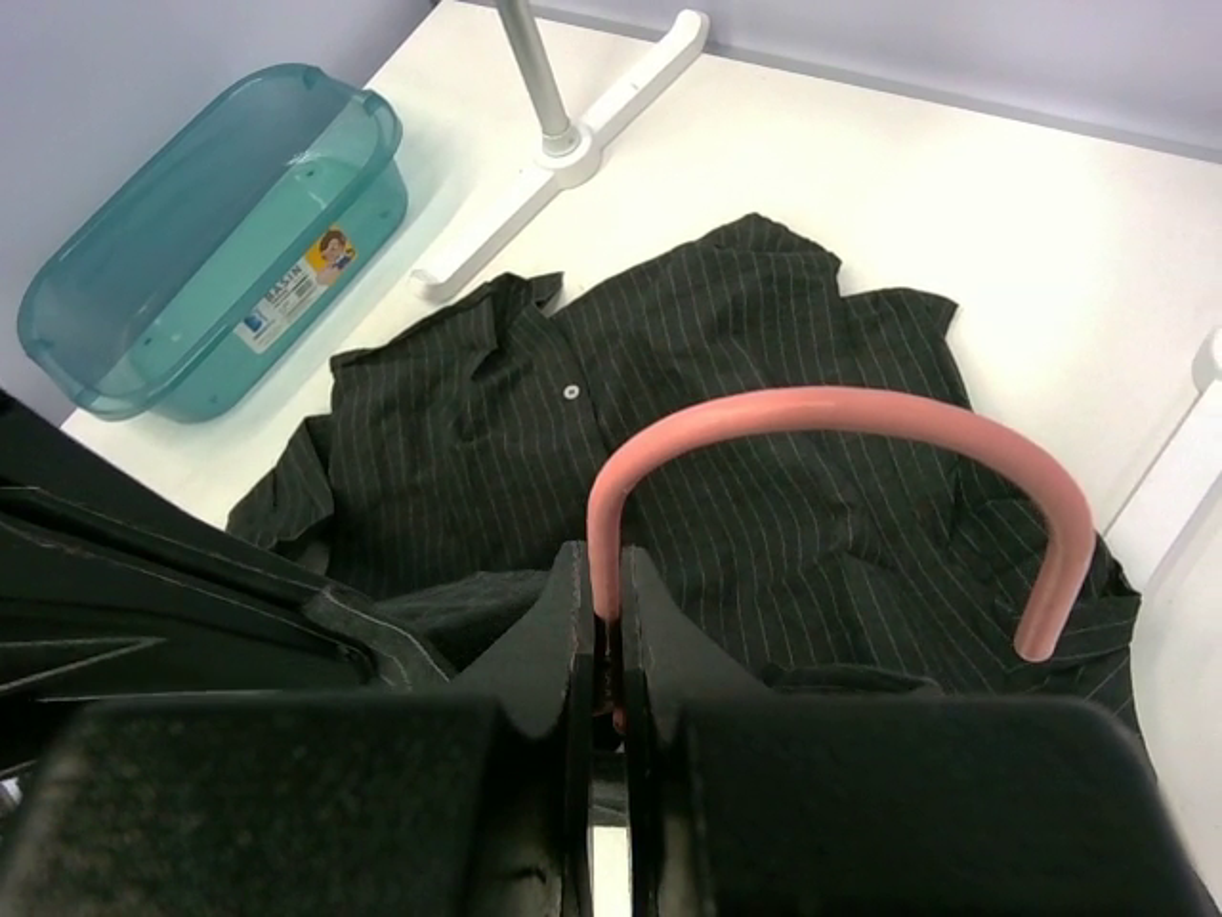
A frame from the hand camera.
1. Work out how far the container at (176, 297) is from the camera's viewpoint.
Approximately 74.7 cm.
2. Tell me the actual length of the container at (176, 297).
Approximately 36.4 cm.
